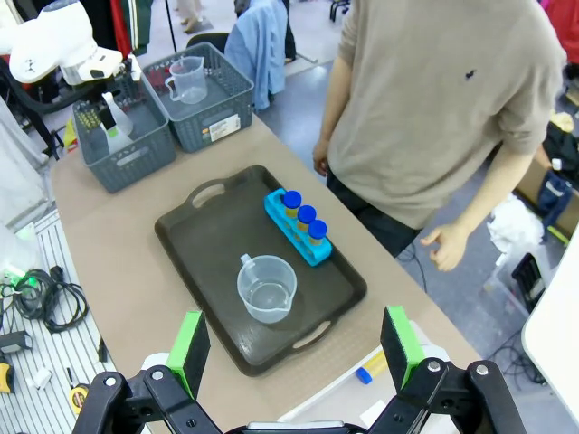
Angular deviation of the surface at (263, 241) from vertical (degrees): 90 deg
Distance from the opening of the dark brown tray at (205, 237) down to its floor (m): 0.022 meters
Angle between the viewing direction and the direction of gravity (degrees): 31 deg
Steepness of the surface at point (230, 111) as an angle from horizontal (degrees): 85 deg
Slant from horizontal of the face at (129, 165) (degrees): 85 deg
